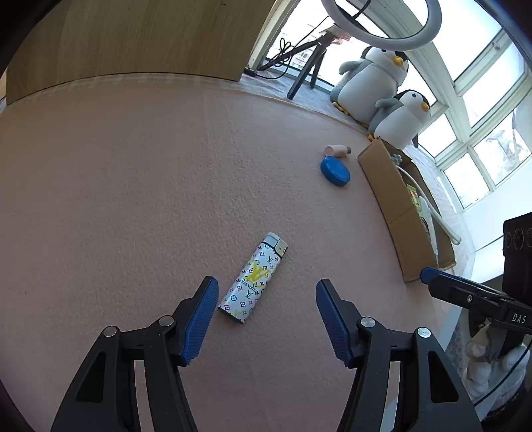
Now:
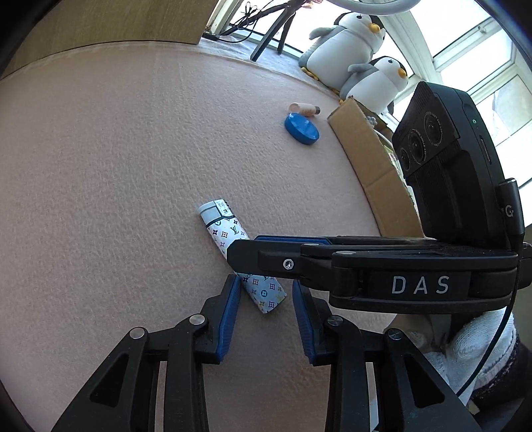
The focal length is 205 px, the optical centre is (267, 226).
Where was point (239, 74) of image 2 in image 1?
[279, 115]
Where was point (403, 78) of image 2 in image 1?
[426, 111]
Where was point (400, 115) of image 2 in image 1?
[424, 146]
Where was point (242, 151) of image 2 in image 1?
[286, 195]
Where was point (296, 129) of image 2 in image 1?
[330, 172]
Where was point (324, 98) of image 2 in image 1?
[354, 134]
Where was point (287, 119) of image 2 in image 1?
[323, 161]
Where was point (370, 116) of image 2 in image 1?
[396, 154]
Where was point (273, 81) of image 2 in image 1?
[309, 121]
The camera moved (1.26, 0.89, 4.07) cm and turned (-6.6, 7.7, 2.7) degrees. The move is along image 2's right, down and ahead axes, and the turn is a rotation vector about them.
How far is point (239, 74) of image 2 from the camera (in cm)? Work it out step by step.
In image 1: (279, 115)
Lens distortion: too large to triangulate
Depth ≈ 24.6 cm
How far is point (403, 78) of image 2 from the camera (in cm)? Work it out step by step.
In image 1: (426, 111)
Lens distortion: too large to triangulate
Depth ≈ 31.2 cm
